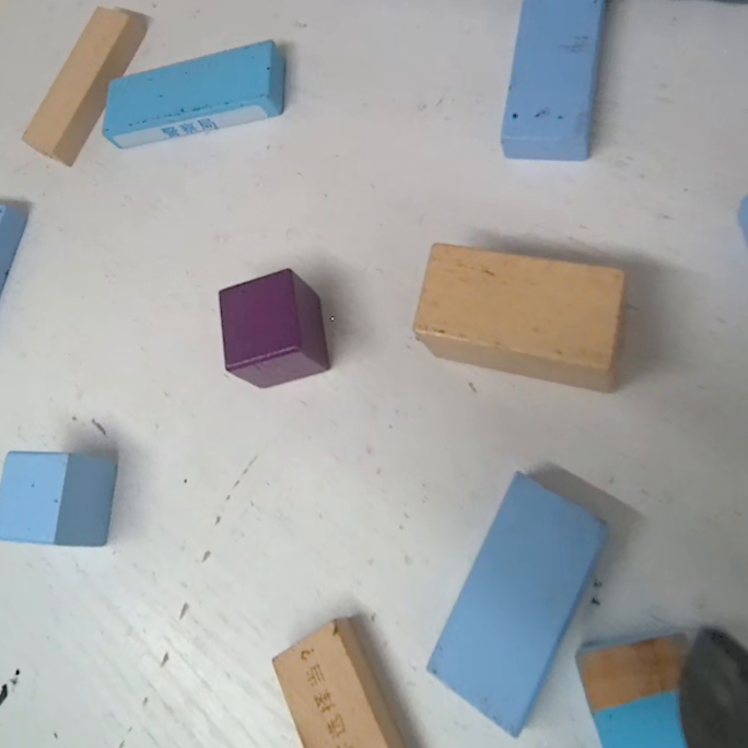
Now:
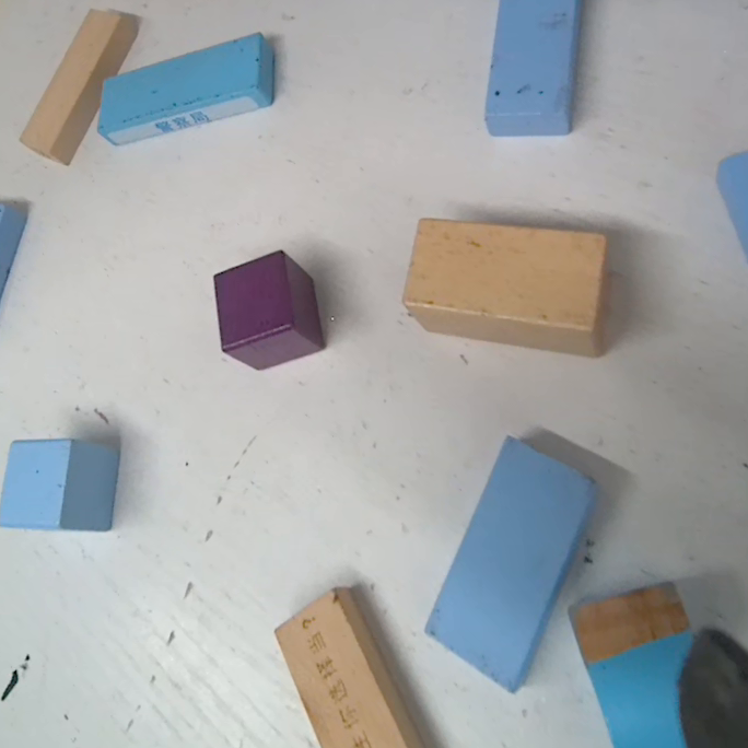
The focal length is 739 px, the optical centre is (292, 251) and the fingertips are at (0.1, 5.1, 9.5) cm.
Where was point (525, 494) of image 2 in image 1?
[533, 531]
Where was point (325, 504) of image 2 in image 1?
[326, 530]
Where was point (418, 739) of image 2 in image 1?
out of view
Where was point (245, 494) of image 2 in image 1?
[245, 516]
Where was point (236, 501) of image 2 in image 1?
[235, 522]
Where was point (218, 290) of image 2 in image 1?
[223, 305]
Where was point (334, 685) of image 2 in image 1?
[332, 719]
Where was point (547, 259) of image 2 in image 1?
[563, 293]
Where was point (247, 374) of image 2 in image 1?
[250, 392]
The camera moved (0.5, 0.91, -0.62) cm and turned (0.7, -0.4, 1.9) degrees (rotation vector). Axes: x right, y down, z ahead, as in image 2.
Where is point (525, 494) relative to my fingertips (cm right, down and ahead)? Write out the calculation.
In image 1: (533, 531)
Lens distortion: small
Corrected for the turn = (533, 531) rotated by (-0.7, 0.4, -1.9) degrees = (549, 534)
Disparity in y = 534 − 494 = 40 px
Pixels from centre = 534 − 251 = 283 px
Depth = (focal length × move down − pixels from centre × move ahead) ÷ disparity = (739 × 0.91 − 283 × (-0.62)) ÷ 40 = (672.49 − (-175.46)) ÷ 40 = 847.95 ÷ 40 = 21.2 cm
Right of the camera ≈ 6.7 cm
Down from the camera ≈ 6.5 cm
From the fingertips = (right, down, depth) − fingertips = (6.7, 6.5, 21.2) − (0.1, 5.1, 9.5) = (6.6, 1.4, 11.7) cm
Would the fingertips close on that exact spot? no
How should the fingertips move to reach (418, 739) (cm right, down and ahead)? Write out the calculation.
In image 1: out of view, so can't triangulate
Depth ≈ 21.7 cm
Right of the camera ≈ 3.7 cm
Down from the camera ≈ 13.4 cm
From the fingertips = (right, down, depth) − fingertips = (3.7, 13.4, 21.7) − (0.1, 5.1, 9.5) = (3.6, 8.3, 12.2) cm
Would the fingertips close on that exact spot? no
